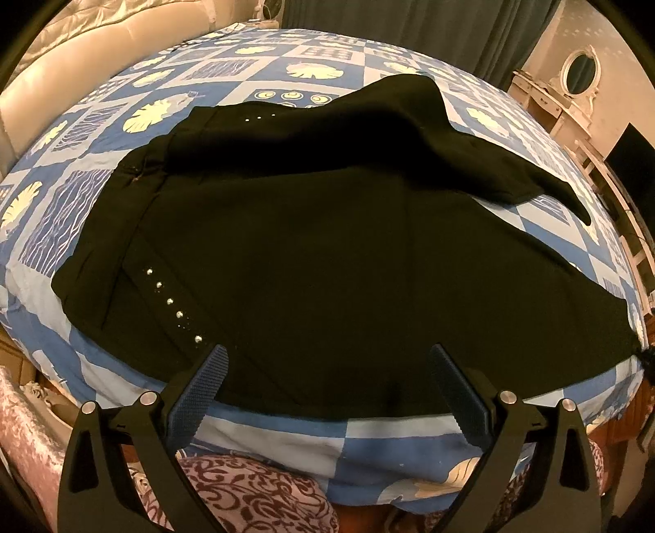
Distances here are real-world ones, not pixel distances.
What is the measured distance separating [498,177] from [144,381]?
40.6 cm

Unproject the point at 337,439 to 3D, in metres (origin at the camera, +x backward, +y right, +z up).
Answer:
(-0.121, 0.006, -0.093)

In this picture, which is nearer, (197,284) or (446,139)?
(197,284)

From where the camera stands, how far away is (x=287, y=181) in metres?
0.186

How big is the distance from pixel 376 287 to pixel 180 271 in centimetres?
13.2

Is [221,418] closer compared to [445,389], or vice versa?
[445,389]

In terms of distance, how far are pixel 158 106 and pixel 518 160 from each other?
2.147ft

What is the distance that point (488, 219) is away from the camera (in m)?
0.230

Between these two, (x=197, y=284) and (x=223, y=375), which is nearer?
(x=223, y=375)

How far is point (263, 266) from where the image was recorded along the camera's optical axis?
158 millimetres

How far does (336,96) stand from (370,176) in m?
0.252

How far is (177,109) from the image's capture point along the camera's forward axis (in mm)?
292

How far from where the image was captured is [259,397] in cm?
12.5

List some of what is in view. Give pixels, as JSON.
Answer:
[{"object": "headboard", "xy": [82, 74]}]

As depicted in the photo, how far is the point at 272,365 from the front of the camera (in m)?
0.134

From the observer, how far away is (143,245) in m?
0.150

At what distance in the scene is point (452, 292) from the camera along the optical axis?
17.6cm

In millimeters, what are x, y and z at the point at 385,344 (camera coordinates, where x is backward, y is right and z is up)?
(-150, 36, -43)
